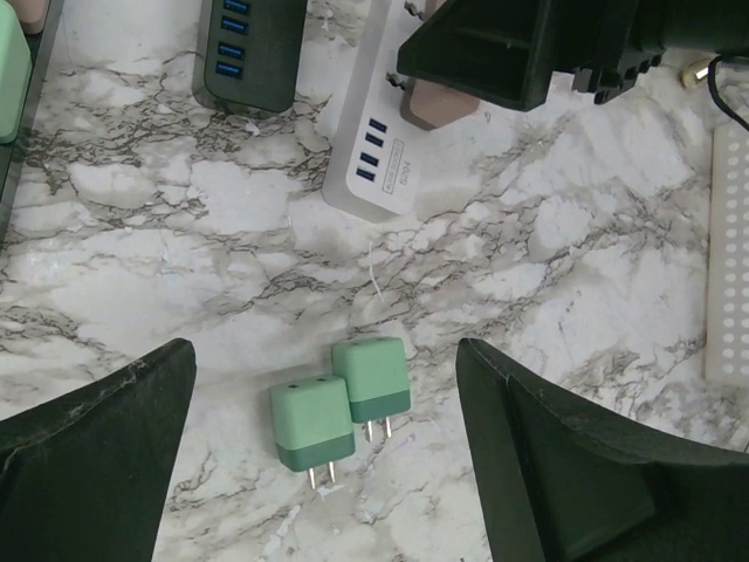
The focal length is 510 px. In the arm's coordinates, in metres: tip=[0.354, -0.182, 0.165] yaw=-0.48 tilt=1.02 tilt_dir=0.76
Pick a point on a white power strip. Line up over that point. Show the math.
White power strip: at (373, 170)
Spot straight below the gripper: (211, 338)
Gap right in the image ≈ 0.085 m
Gap up in the image ≈ 0.097 m
Image right, in the arm's axes = (cos(yaw), sin(yaw)) = (cos(-0.48), sin(-0.48)) = (0.887, -0.462)
Image up, in the arm's axes = (-sin(yaw), cos(yaw)) = (0.462, 0.887)
Move = gap right · image right + gap up · image up = 0.085 · (0.887, -0.462) + 0.097 · (0.462, 0.887) = (0.120, 0.047) m
New position = tip + move = (0.354, -0.182) + (0.120, 0.047) = (0.474, -0.135) m
Distance to move = √(0.120² + 0.047²) = 0.129 m
Lined up before moving (within 0.02 m)? 0.129 ≥ 0.02, so no
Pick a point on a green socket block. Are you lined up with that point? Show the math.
Green socket block: at (311, 415)
Spot straight below the gripper: (211, 338)
Gap right in the image ≈ 0.050 m
Gap up in the image ≈ -0.043 m
Image right, in the arm's axes = (cos(yaw), sin(yaw)) = (cos(-0.48), sin(-0.48)) = (0.887, -0.462)
Image up, in the arm's axes = (-sin(yaw), cos(yaw)) = (0.462, 0.887)
Move = gap right · image right + gap up · image up = 0.050 · (0.887, -0.462) + (-0.043) · (0.462, 0.887) = (0.024, -0.061) m
New position = tip + move = (0.354, -0.182) + (0.024, -0.061) = (0.378, -0.243) m
Distance to move = √(0.024² + (-0.061)²) = 0.066 m
Lined up (within 0.02 m)? 0.066 ≥ 0.02, so no
